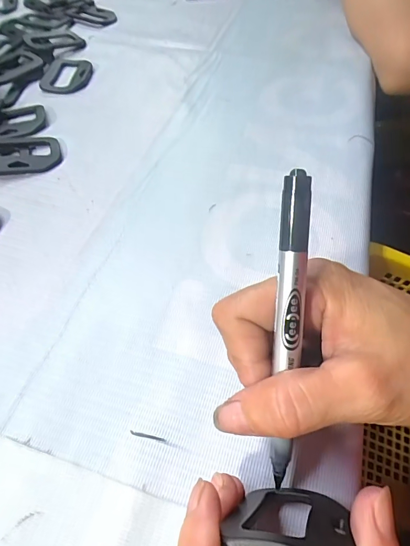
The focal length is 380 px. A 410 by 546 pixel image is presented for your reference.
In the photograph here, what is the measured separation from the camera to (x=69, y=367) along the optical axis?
20.1 centimetres

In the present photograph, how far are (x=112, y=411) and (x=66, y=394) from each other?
0.026 metres

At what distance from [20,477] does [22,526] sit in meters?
0.019

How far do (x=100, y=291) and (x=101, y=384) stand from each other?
5.8 cm

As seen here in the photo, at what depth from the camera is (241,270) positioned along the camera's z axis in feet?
0.775

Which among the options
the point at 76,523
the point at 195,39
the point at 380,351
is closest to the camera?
the point at 380,351

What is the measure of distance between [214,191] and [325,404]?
0.185 metres

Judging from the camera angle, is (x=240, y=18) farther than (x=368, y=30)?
Yes

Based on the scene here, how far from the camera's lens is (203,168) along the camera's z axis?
0.295 metres

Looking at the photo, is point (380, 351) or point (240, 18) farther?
point (240, 18)

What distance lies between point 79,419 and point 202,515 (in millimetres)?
91

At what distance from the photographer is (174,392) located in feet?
0.626

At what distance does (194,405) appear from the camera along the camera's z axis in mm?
187

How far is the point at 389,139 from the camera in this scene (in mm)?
606

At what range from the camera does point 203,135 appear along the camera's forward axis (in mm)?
318

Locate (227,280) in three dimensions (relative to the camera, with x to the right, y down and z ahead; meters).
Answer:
(0.014, 0.005, 0.231)

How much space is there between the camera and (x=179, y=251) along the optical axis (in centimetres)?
24.9

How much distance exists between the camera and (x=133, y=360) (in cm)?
20.2

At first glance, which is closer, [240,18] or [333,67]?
[333,67]

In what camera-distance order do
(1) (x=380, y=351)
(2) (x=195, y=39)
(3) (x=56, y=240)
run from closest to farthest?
(1) (x=380, y=351) → (3) (x=56, y=240) → (2) (x=195, y=39)

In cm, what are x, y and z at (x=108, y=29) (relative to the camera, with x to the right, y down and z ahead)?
(-11.2, -28.1, 44.3)

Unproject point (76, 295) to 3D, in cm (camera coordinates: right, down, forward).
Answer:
(-7.6, 1.3, 22.7)

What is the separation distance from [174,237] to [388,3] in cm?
33.7
